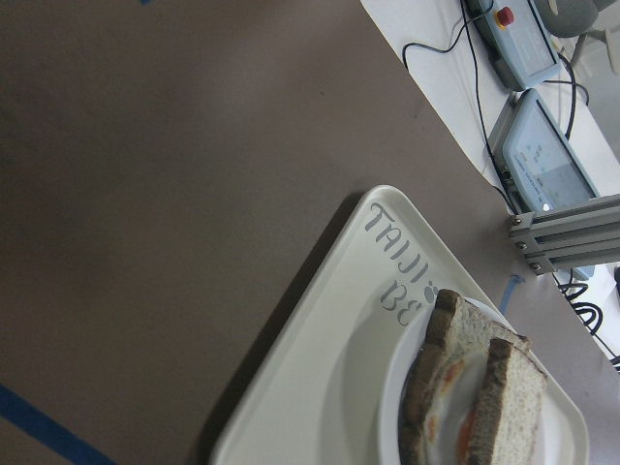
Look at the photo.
Which of the surface at [359, 301] or the surface at [474, 296] is the shorter distance from the camera?
=> The surface at [359, 301]
So how far away from us is the surface at [270, 354] in this picture?
=> 0.275 meters
In this image, is the surface at [415, 265] over 0.28 meters away from the camera? Return a boolean.
=> True
